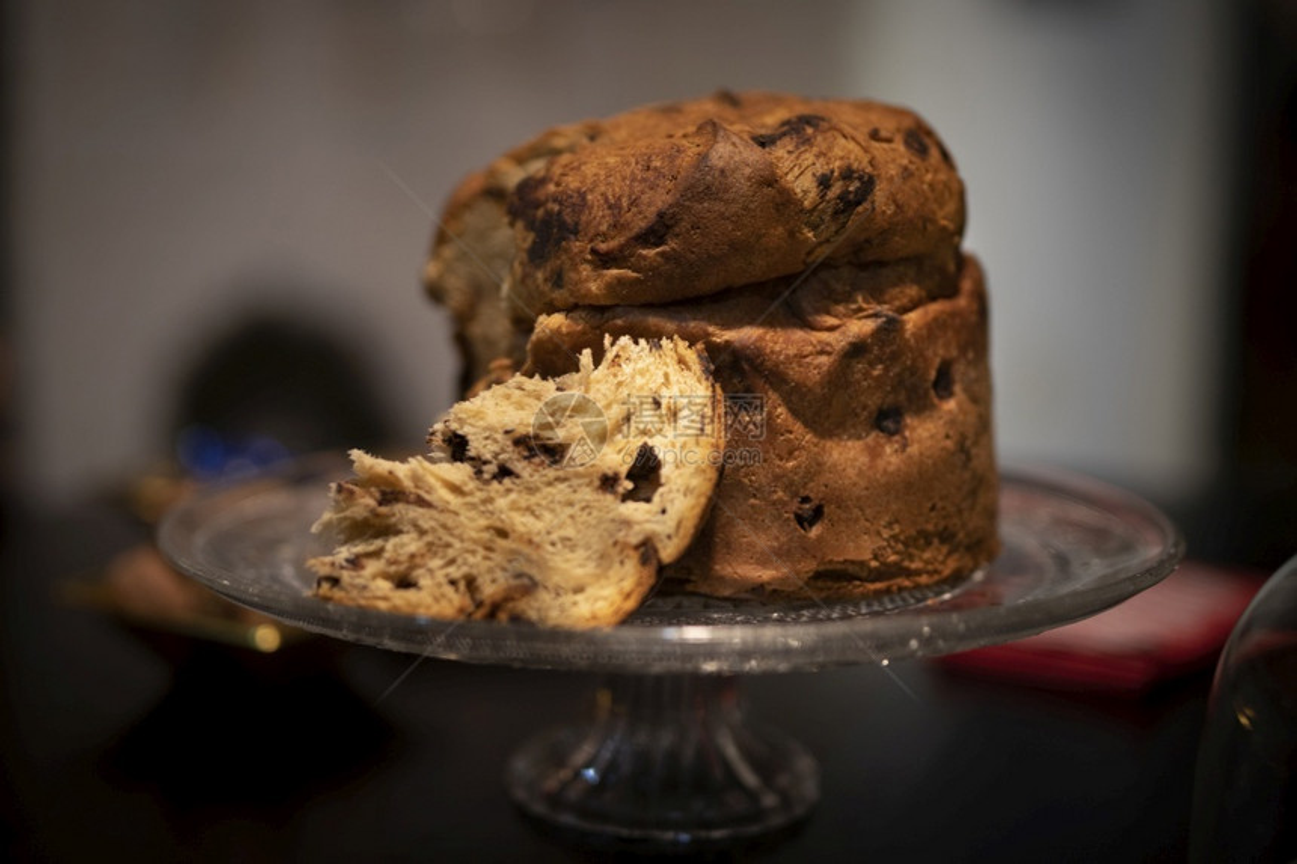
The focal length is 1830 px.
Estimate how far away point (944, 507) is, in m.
0.548
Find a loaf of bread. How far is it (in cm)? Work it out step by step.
Location: (771, 318)
Edges: (531, 142), (997, 540)
Span in the image = √((997 - 531)² + (540 - 142)²) = 613 px
Real span ≈ 17.6 cm
Depth = focal length · real span / span in the image = 1830 · 17.6 / 613 = 52.5 cm
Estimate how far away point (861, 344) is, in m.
0.523
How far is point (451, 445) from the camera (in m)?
0.490
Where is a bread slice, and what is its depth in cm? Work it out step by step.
Location: (536, 495)
Edges: (315, 588), (717, 422)
Span in the image = √((717 - 315)² + (588 - 422)²) = 435 px
Real span ≈ 11.4 cm
Depth = focal length · real span / span in the image = 1830 · 11.4 / 435 = 48.0 cm
